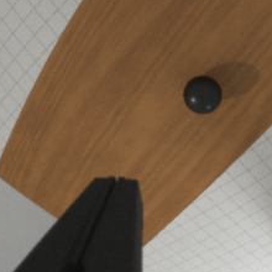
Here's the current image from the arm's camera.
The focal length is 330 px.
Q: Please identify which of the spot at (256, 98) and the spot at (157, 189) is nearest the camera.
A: The spot at (256, 98)
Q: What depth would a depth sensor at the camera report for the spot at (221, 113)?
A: 356 millimetres
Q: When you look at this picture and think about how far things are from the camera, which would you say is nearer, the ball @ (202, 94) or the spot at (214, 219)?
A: The ball @ (202, 94)
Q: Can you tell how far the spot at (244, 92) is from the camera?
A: 338 millimetres
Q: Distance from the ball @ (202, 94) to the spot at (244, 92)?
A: 59 millimetres
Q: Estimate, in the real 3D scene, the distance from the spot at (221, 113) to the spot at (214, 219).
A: 163 millimetres
